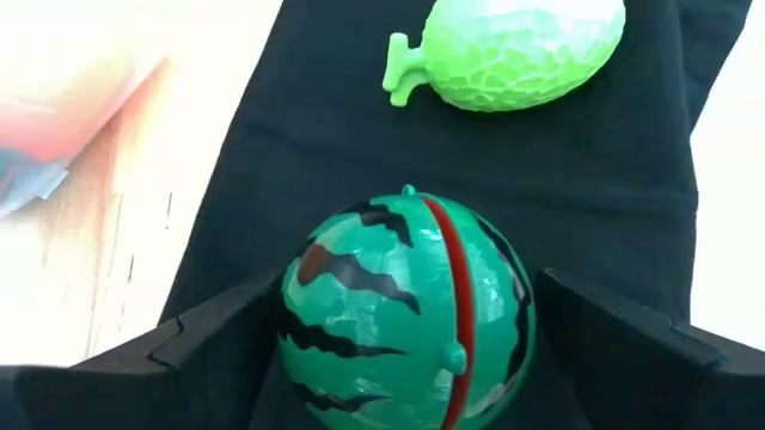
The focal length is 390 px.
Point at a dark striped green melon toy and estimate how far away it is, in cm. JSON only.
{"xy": [404, 315], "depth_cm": 7.7}
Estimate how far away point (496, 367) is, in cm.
8.1
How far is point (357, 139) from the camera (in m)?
0.140
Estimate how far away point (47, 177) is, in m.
0.126
